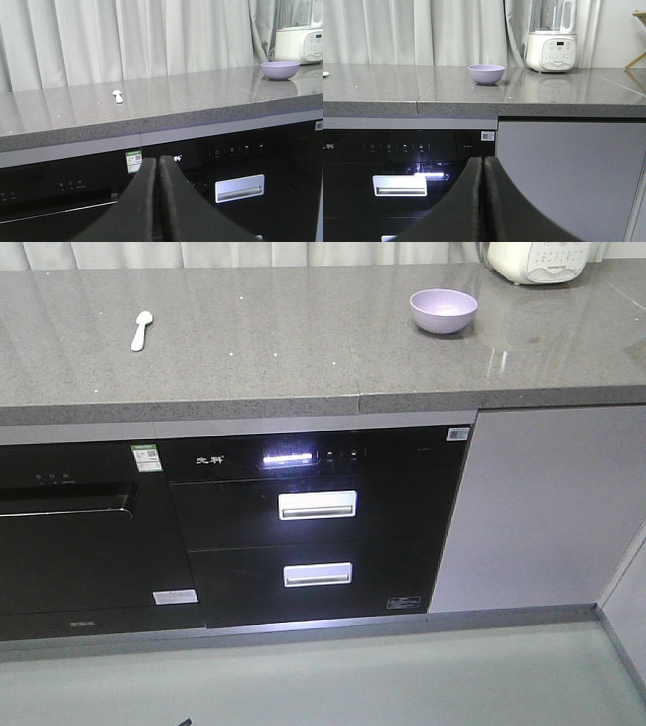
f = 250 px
The photo places the bowl located at [486, 73] at a depth of 0.850 m.
The 3D distance between the spot at [442, 174] and the bowl located at [486, 73] comes to 0.362 m.
Measured from the camera, the spot at [452, 207] is 0.075 m away.
For the spot at [541, 153] versus the spot at [407, 70], closer to the camera is the spot at [541, 153].
The estimated depth of the spot at [442, 174] from the camera is 0.789 m.
